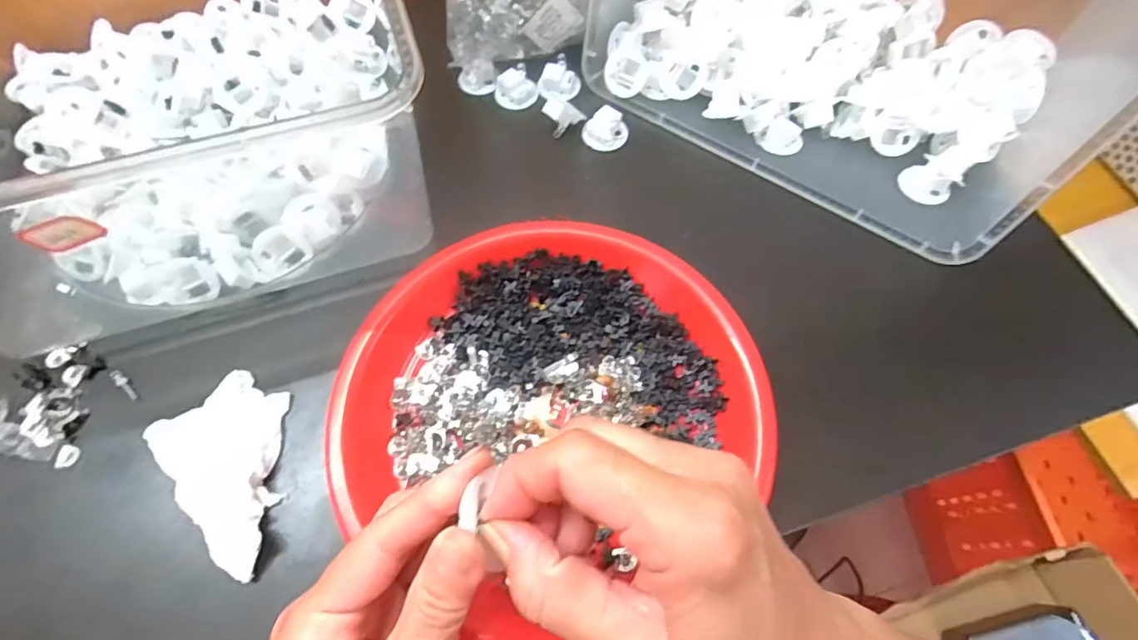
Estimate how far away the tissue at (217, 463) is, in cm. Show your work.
Opposite edges: (242, 369), (242, 584)
Real size ~ 11.8 cm
Apparent size = 584 - 369 = 215 px
Focal length ~ 530 px
Depth = focal length * real size / apparent size = 530 * 11.8 / 215 = 29.1 cm
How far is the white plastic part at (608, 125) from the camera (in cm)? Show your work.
Opposite edges: (581, 130), (629, 130)
Real size ~ 3.5 cm
Apparent size = 629 - 581 = 48 px
Depth = focal length * real size / apparent size = 530 * 3.5 / 48 = 38.6 cm
